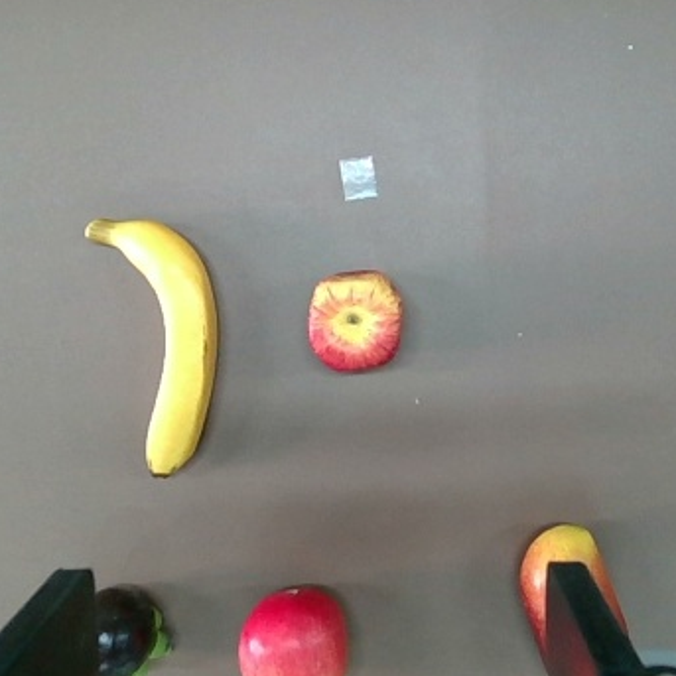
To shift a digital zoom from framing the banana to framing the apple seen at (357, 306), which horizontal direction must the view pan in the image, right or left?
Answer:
right
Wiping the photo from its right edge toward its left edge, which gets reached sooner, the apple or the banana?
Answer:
the apple
